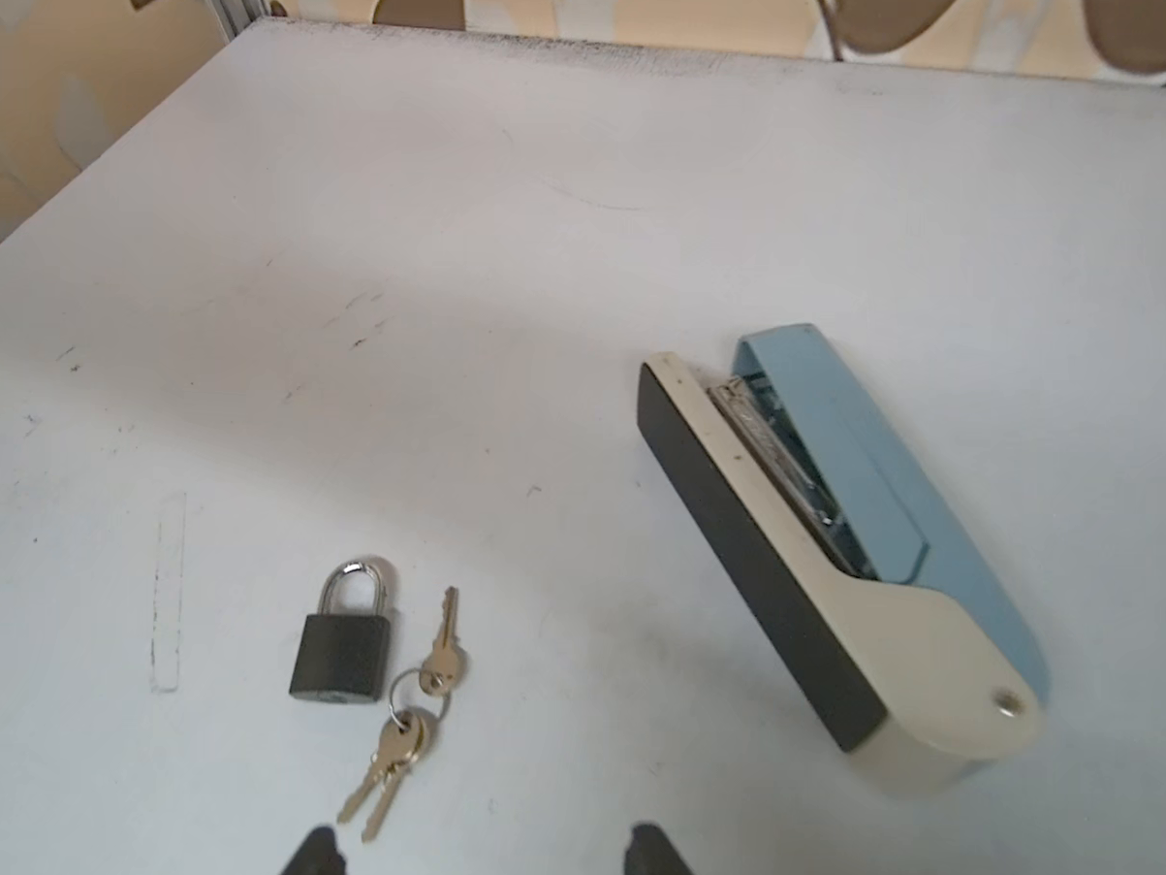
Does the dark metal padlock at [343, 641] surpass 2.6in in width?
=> No.
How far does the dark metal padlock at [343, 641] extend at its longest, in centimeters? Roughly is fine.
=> 6cm.
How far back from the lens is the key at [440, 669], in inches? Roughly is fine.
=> 9in.
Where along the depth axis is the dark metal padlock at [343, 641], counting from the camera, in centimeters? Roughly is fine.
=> 24cm.
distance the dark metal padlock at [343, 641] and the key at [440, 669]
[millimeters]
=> 37mm.
